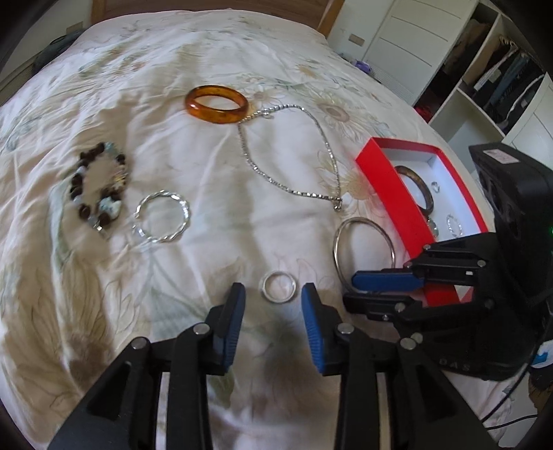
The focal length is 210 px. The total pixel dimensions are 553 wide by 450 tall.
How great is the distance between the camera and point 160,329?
0.095 meters

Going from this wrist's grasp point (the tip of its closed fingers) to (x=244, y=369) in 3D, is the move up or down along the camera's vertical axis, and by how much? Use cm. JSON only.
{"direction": "down", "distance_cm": 4.0}

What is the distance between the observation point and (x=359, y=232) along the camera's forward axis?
6.73 inches

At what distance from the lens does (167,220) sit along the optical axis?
5.04 inches

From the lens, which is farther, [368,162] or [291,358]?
[368,162]

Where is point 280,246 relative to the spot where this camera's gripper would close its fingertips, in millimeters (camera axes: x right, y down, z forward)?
(5, -26, 12)

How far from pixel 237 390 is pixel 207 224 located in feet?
0.339

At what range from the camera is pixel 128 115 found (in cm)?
14.8

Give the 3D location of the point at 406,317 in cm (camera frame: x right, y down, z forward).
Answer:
(7.7, 4.9, 9.8)

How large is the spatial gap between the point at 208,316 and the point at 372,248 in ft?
0.465

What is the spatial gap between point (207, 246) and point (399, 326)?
12.7 cm

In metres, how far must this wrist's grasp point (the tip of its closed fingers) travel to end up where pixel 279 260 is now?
0.019

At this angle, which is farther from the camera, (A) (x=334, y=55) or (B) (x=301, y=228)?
(A) (x=334, y=55)

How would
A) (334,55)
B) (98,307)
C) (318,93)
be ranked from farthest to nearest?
(334,55) → (318,93) → (98,307)

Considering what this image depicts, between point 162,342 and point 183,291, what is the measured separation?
4.2 cm

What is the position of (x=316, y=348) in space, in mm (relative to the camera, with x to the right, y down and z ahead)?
(17, 46, 75)

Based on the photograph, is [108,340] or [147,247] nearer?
[108,340]

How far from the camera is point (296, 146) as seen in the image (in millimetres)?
198

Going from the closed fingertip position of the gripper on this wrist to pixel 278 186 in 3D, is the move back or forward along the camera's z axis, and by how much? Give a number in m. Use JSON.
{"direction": "forward", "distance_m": 0.037}

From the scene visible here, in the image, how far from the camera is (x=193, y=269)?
118 millimetres

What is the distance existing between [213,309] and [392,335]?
139 mm

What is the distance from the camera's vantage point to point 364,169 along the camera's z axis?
0.215m

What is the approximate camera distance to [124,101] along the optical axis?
0.473ft

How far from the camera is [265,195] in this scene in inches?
6.31

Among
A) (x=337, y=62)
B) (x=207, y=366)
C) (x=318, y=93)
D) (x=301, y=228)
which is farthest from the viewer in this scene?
(x=337, y=62)

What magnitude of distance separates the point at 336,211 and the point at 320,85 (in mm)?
307

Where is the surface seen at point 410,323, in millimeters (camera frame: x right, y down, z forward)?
(78, 52, 95)
